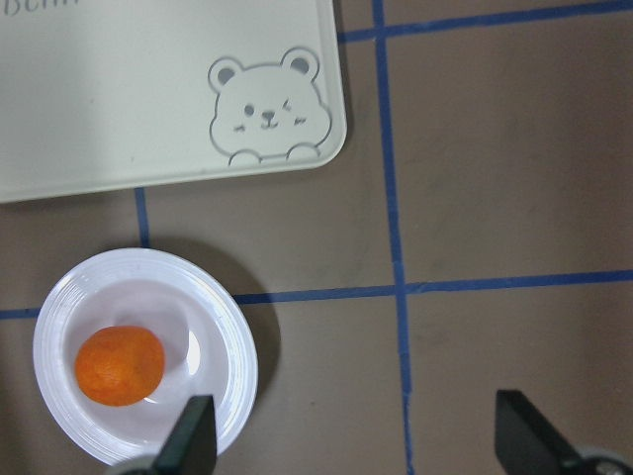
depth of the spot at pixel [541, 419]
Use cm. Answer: 12.6 centimetres
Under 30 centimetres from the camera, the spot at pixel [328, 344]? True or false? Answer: false
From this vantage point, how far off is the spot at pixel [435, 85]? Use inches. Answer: 16.3 inches
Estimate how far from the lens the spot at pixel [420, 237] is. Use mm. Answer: 432 millimetres
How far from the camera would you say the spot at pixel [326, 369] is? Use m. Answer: 0.458 metres
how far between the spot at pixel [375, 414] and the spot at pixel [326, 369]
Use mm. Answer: 66 millimetres
